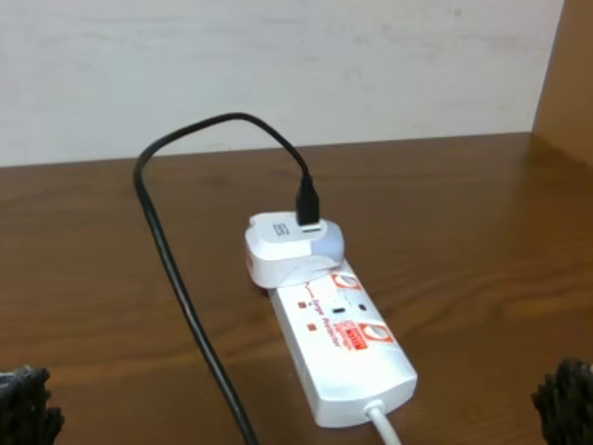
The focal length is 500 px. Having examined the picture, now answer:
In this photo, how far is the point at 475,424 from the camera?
0.29 m

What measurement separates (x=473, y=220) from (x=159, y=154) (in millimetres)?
369

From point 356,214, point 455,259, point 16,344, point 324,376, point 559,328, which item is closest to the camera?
point 324,376

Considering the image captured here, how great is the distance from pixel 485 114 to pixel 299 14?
0.31 meters

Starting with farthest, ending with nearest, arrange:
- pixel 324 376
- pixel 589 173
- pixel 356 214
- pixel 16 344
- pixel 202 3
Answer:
pixel 589 173 > pixel 202 3 > pixel 356 214 > pixel 16 344 > pixel 324 376

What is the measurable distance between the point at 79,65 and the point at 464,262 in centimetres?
44.2

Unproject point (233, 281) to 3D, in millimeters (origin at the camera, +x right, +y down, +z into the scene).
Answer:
(-50, 46, 396)

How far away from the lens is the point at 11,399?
80mm

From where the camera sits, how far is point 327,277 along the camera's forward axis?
35.3 cm

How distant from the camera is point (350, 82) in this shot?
62.8cm

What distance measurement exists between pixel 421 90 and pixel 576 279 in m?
0.33

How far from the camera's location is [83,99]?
0.55 meters

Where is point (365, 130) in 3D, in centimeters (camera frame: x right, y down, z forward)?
(9.2, -12.2, 66.6)

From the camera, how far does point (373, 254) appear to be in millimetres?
439

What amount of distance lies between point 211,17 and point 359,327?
39.5 cm

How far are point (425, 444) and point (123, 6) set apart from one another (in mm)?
494

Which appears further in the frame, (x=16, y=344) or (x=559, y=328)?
(x=559, y=328)

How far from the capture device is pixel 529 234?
479 millimetres

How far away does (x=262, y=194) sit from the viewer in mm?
524

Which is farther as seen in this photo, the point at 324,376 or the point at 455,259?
the point at 455,259

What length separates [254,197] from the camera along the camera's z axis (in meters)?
0.52

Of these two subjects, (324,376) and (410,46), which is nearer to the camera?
(324,376)

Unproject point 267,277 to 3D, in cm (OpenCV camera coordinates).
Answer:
(-2.1, 3.9, 35.1)
